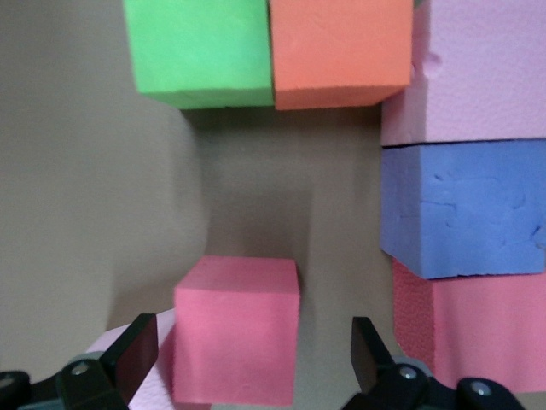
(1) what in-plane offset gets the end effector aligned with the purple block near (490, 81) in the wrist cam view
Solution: right: 10.2 cm and up: 11.8 cm
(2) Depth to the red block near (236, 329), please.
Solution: 15.5 cm
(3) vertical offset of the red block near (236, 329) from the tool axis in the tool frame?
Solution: up: 0.6 cm
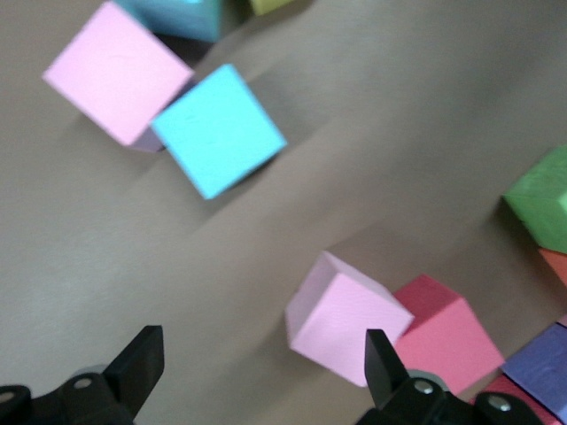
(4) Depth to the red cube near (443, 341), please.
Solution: 23.1 cm
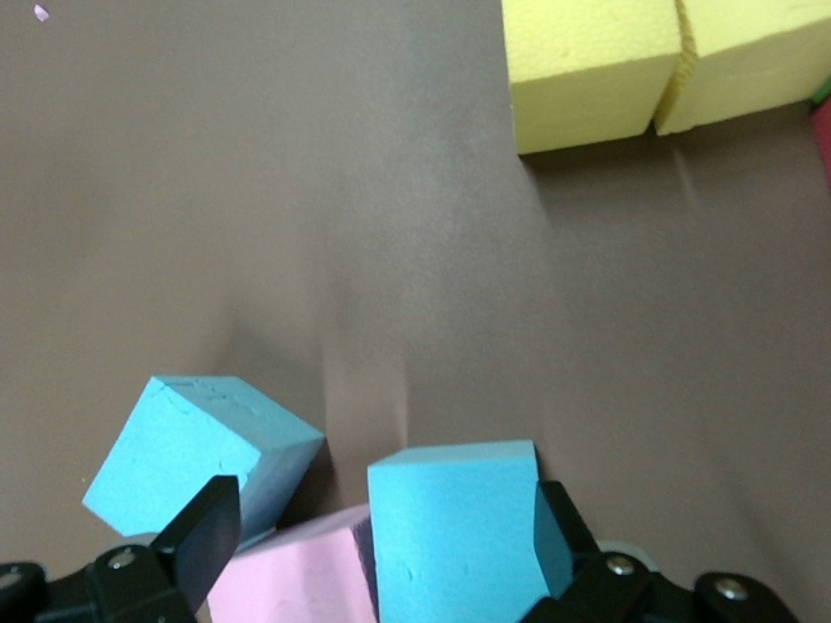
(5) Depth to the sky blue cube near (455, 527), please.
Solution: 17.0 cm
